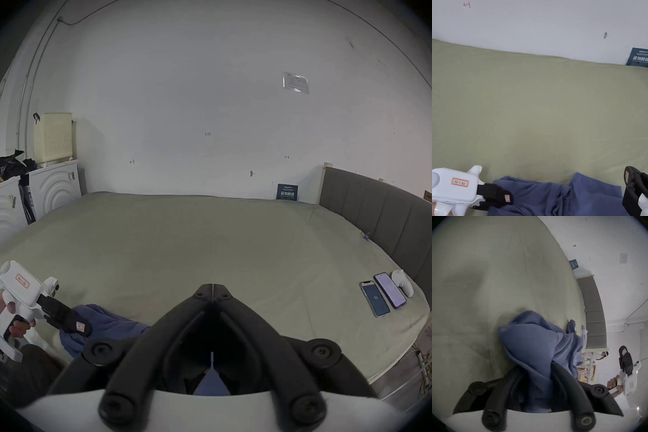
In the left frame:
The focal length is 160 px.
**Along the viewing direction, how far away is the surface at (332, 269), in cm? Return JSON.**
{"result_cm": 42.0}

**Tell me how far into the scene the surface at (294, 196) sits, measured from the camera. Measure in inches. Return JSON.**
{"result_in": 46.8}

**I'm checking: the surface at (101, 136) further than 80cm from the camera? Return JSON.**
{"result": true}

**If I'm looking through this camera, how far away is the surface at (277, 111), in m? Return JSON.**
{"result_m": 0.964}

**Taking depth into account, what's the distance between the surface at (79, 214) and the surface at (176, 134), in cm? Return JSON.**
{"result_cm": 87.4}

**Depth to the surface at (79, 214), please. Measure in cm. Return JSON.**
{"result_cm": 74.8}

